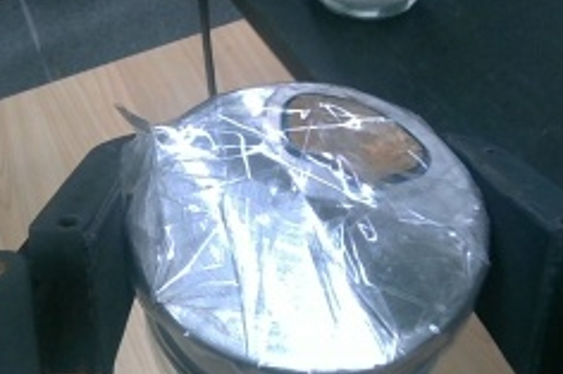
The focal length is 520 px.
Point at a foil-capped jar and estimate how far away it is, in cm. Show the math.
Position in the image: (304, 244)
Edges: (133, 257), (488, 242)
Size in pixels = √((488 − 133)² + (257 − 242)²) = 355 px
True size ≈ 5.4 cm
Depth = focal length × true size / size in pixels = 520 × 5.4 / 355 = 7.9 cm
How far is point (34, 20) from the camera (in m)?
1.665
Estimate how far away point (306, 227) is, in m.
0.078
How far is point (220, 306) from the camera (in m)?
0.071
